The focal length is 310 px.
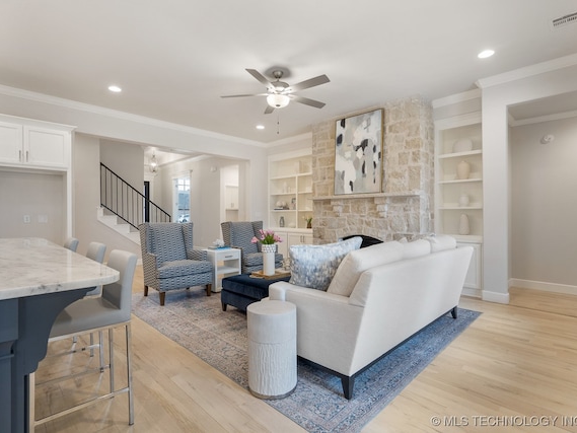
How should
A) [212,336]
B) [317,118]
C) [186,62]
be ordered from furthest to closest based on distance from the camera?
[317,118], [186,62], [212,336]

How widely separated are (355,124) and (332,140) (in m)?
0.56

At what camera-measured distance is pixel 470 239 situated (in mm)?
4300

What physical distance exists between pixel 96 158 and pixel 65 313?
5508mm

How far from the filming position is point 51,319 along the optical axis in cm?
109

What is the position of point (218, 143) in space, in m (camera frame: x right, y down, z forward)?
(-1.49, -1.56, 6.57)

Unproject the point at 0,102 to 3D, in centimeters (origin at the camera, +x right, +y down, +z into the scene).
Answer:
(-379, -150, 407)

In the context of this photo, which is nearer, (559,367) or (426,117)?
(559,367)

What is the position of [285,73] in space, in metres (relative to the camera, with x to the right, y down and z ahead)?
(-0.04, -1.72, 3.71)

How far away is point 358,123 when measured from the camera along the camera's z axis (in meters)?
5.10

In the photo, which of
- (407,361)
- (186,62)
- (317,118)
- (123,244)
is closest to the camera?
(407,361)

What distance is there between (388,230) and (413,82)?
83.2 inches

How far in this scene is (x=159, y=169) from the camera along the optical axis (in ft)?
35.2

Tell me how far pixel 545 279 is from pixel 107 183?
28.5 ft

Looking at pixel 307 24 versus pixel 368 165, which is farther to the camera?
pixel 368 165

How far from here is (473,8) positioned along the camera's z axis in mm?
2566

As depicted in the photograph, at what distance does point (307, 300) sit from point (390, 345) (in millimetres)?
729

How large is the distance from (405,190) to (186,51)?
338 centimetres

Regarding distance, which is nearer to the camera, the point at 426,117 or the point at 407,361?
the point at 407,361

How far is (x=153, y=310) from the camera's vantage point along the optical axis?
145 inches

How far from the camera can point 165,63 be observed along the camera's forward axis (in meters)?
3.50

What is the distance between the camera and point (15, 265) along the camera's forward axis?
1.30 m

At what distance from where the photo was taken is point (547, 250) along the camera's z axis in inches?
179
